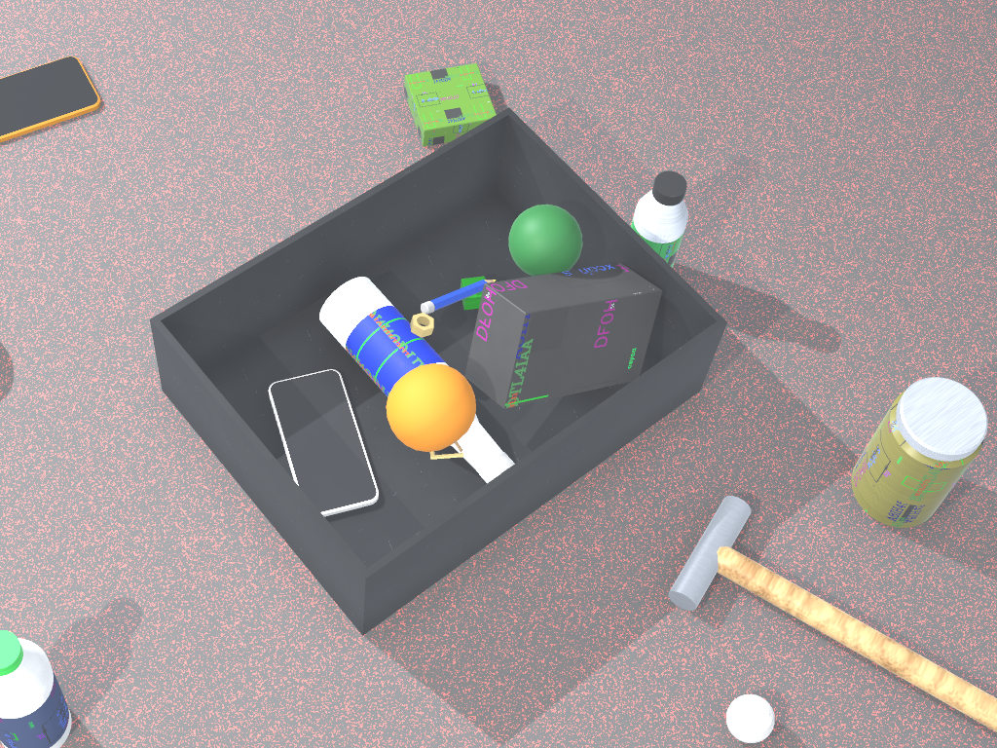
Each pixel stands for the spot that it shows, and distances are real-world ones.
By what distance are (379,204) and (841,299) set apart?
0.470 meters

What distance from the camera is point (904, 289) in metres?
1.588

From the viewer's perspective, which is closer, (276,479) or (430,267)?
(276,479)

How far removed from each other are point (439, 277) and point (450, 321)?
5.2 centimetres

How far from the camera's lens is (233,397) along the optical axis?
1452mm

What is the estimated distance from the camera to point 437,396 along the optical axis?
1.313 meters

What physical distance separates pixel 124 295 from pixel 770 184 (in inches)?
25.97

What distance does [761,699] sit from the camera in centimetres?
131.6

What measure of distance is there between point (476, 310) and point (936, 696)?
1.785 feet

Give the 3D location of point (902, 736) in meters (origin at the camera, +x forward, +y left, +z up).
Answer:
(1.347, -0.341, -0.307)

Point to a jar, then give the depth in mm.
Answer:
[919, 452], 1341 mm

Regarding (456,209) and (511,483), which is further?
(456,209)

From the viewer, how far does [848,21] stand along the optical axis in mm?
1770

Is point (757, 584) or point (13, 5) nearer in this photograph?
point (757, 584)

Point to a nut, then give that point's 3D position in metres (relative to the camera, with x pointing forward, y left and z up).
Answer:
[424, 321], at (1.448, 0.068, 0.047)

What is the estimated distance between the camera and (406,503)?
55.64 inches

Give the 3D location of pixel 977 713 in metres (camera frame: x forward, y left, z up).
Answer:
(1.343, -0.404, -0.286)

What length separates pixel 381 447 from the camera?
4.722ft

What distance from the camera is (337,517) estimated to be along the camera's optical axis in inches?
55.11
